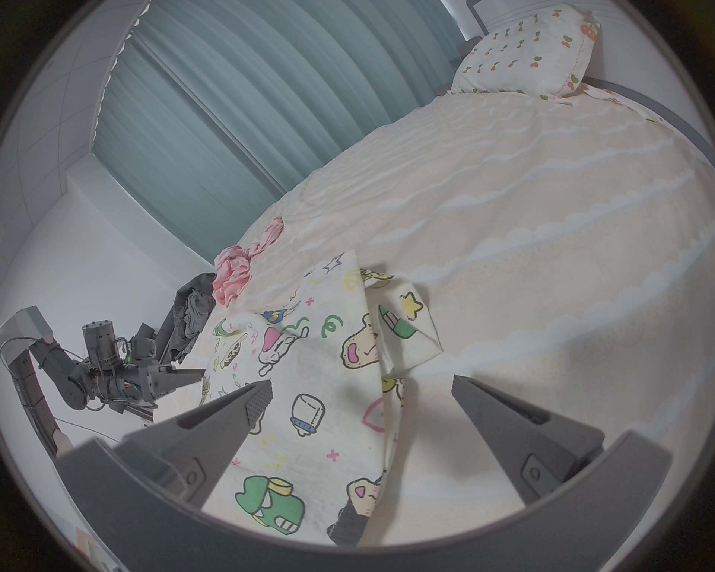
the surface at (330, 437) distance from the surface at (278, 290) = 10.0 inches.
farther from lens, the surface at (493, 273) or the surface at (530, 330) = The surface at (493, 273).
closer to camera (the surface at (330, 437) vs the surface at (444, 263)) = The surface at (330, 437).
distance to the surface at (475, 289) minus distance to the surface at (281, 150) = -41.5 inches.
